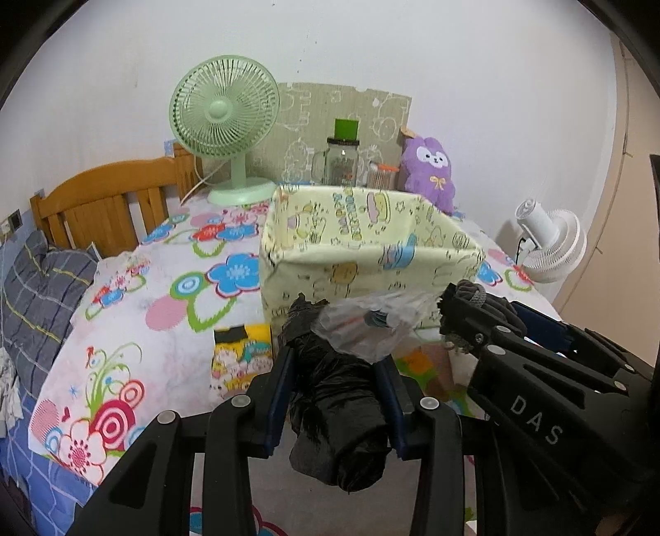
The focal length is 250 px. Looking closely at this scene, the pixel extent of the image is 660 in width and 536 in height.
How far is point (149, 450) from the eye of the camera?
4.7cm

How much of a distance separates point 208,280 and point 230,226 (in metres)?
0.157

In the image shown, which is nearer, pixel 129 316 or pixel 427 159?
pixel 129 316

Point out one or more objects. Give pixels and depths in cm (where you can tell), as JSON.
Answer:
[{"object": "clear plastic wrapper", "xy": [367, 326]}, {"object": "green desk fan", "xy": [225, 124], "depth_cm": 35.2}, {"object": "yellow packet", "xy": [243, 355], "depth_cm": 18.6}, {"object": "open pale-yellow fabric basket", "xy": [371, 256], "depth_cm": 18.5}, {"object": "glass jar", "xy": [341, 163]}]

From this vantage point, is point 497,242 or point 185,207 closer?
point 185,207

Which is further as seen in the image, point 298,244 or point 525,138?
point 525,138

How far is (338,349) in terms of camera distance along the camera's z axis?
10.6 cm

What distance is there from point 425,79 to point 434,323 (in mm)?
653

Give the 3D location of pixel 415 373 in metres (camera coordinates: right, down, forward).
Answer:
(0.072, 0.074, 0.204)

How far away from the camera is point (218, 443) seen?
54 millimetres

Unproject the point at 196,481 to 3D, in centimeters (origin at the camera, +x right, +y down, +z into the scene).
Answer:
(-9.3, 13.3, 11.7)

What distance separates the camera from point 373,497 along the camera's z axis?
127 mm

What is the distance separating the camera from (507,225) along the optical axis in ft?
2.512

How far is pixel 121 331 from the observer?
8.21 inches

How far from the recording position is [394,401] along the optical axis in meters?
0.076

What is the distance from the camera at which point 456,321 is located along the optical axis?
0.129 meters

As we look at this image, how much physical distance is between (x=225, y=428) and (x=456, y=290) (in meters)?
0.139

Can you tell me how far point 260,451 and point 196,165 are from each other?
2.343 feet
